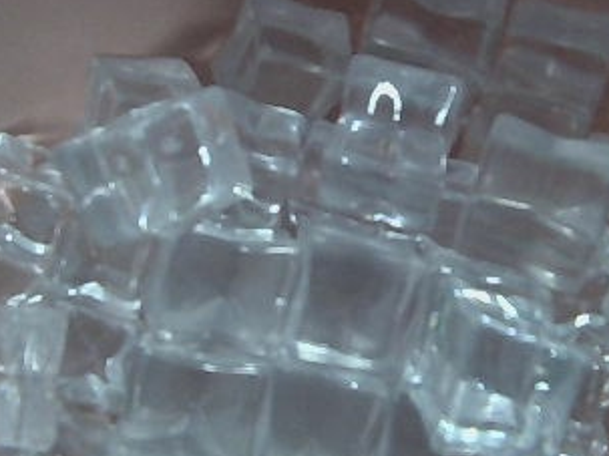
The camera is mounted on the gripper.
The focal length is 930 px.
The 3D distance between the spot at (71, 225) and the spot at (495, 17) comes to nine centimetres.
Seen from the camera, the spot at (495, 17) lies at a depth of seventeen centimetres.
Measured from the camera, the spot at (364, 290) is seventeen centimetres away.
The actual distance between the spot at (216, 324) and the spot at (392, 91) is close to five centimetres.
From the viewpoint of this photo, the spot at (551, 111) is seventeen centimetres away.
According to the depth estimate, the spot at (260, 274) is seventeen centimetres from the camera.
